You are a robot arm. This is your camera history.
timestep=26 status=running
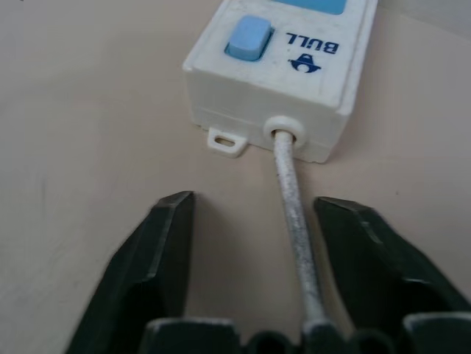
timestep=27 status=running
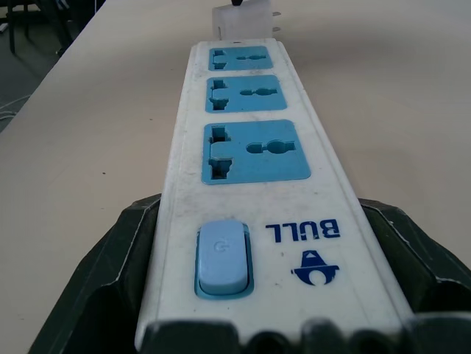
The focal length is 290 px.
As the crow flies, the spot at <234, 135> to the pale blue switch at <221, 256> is 0.046 meters.
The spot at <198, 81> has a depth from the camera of 0.128 meters.
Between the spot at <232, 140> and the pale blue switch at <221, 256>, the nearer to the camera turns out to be the pale blue switch at <221, 256>.
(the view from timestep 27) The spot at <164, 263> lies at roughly 0.066 meters from the camera.
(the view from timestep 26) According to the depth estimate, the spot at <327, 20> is 0.116 meters from the camera.
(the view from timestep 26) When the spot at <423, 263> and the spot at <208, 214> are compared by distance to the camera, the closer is the spot at <423, 263>.
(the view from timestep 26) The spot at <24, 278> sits 0.099 meters from the camera.
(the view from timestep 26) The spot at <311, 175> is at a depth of 0.118 meters.
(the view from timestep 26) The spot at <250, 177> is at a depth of 0.121 meters.
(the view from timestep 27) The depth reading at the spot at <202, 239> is 0.067 meters.
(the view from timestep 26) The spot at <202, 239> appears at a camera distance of 0.107 meters.
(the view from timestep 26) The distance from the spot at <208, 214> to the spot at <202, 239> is 0.010 meters.
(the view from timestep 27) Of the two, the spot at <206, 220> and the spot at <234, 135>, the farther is the spot at <234, 135>.
